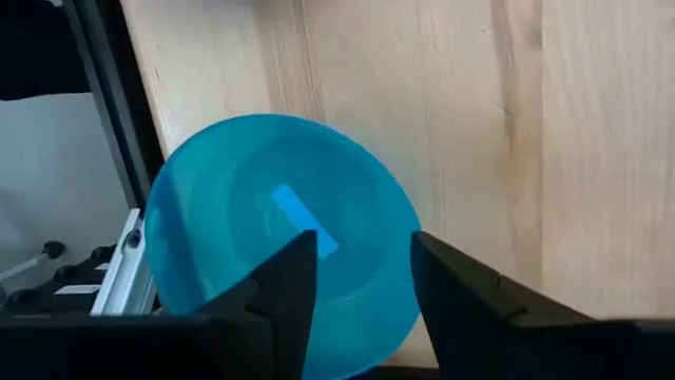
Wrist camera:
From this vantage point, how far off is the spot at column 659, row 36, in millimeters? about 128 millimeters
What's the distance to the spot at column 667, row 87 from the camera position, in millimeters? about 132 millimeters
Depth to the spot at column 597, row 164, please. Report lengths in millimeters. about 145 millimeters
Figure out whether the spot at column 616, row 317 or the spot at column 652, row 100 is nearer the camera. the spot at column 652, row 100
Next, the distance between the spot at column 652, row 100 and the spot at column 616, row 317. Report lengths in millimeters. about 101 millimeters
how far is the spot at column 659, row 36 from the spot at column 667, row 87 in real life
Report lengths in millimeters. about 20 millimeters
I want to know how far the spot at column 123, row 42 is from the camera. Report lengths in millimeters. about 175 millimeters
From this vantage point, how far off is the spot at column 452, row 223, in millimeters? about 166 millimeters
